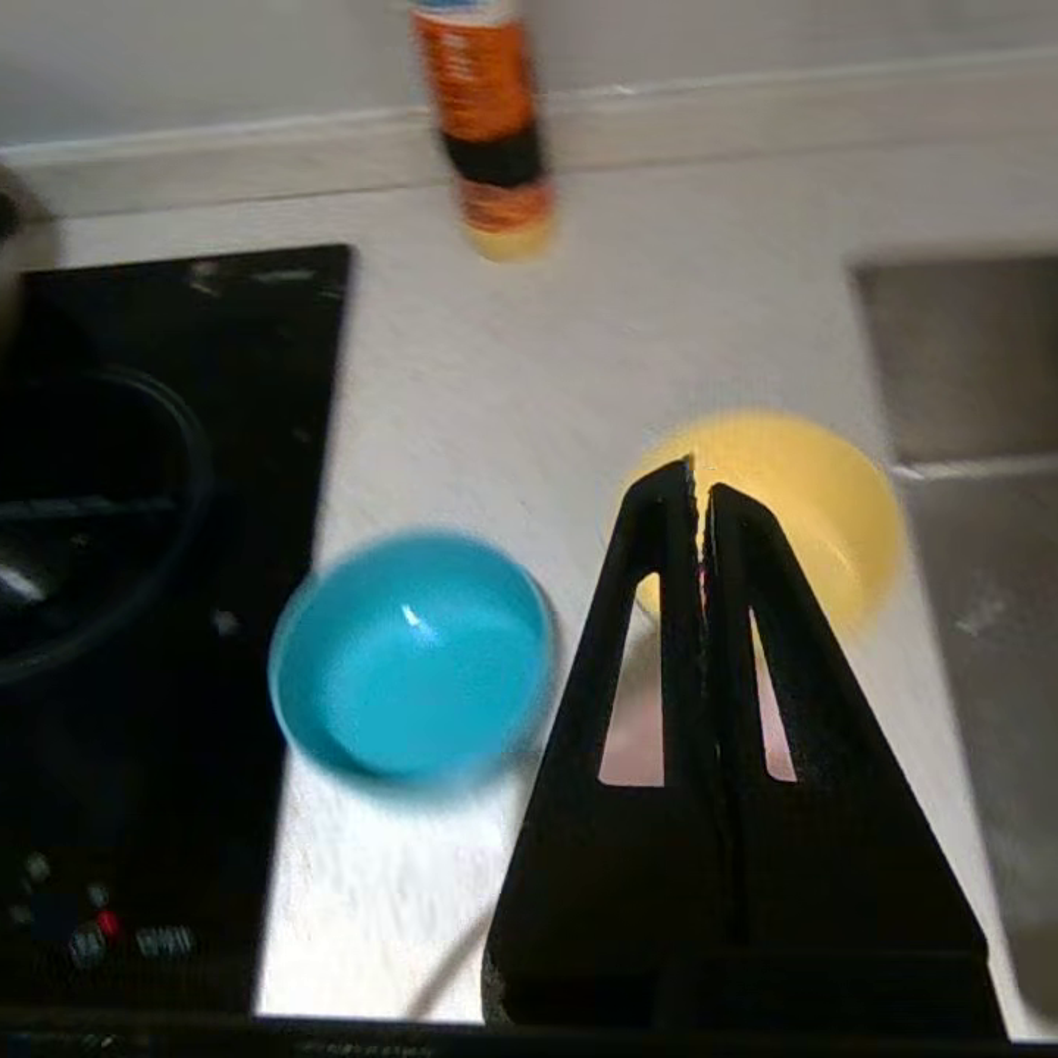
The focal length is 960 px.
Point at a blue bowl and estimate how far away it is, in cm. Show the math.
Pixel: (412, 663)
Endpoints: (383, 787), (447, 531)
Size in the image = √((447 - 383)² + (787 - 531)²) = 264 px
True size ≈ 10.8 cm
Depth = focal length × true size / size in the image = 960 × 10.8 / 264 = 39.3 cm
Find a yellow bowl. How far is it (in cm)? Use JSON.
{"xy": [816, 501], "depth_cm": 44.4}
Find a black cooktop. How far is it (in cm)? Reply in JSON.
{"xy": [24, 588], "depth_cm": 44.6}
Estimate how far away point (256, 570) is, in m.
0.446
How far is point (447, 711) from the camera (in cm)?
39.7
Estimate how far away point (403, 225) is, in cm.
58.2
